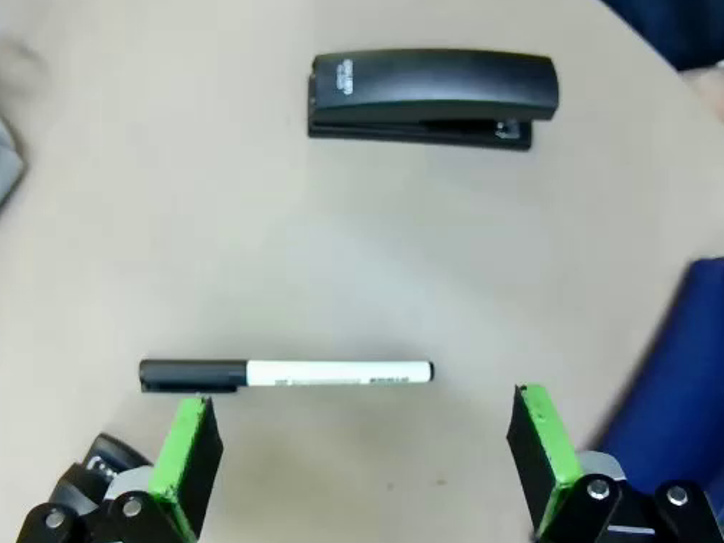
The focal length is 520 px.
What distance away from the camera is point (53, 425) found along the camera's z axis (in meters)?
0.222

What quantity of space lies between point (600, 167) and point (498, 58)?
0.345 feet

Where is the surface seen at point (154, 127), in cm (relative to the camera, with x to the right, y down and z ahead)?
(-10.5, -7.4, 24.7)

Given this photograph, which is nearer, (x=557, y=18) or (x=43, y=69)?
(x=43, y=69)

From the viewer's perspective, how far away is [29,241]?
0.752 ft

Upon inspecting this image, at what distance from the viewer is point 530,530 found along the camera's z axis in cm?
25.8

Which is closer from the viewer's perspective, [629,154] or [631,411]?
[631,411]

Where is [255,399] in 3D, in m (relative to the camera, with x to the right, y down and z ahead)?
(-0.050, 0.061, 0.241)

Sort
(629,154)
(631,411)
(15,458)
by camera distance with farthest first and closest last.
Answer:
(629,154), (631,411), (15,458)

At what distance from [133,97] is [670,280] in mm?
330

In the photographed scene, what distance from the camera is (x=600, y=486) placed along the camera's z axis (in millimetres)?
93

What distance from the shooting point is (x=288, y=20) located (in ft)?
0.872

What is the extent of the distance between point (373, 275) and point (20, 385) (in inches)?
7.44

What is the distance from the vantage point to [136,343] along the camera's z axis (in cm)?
23.4

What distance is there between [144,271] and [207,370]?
0.058 metres

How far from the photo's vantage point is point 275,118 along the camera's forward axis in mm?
258

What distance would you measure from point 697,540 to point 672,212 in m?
0.276

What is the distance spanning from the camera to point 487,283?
0.878 ft

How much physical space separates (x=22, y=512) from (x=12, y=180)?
173 millimetres

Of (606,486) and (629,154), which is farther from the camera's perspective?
(629,154)

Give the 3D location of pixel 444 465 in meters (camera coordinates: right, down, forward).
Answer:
(0.043, 0.099, 0.253)

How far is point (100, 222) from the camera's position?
0.237 meters

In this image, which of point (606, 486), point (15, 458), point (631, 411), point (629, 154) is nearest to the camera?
point (606, 486)
